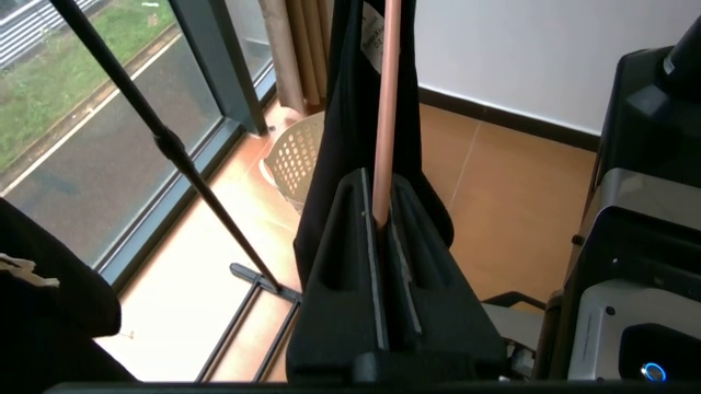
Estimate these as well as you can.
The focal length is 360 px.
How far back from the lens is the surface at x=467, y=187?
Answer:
The camera's distance to the surface at x=467, y=187 comes out to 1.39 m.
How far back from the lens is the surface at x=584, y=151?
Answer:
The camera's distance to the surface at x=584, y=151 comes out to 1.43 m.
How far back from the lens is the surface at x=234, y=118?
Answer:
The camera's distance to the surface at x=234, y=118 comes out to 1.57 m.
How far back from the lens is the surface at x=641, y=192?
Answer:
The camera's distance to the surface at x=641, y=192 comes out to 0.35 m.
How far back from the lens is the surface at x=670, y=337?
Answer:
The camera's distance to the surface at x=670, y=337 comes out to 0.30 m.
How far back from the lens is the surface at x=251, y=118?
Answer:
The camera's distance to the surface at x=251, y=118 comes out to 1.52 m.
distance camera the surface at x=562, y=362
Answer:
In camera coordinates, the surface at x=562, y=362 has a depth of 0.31 m.
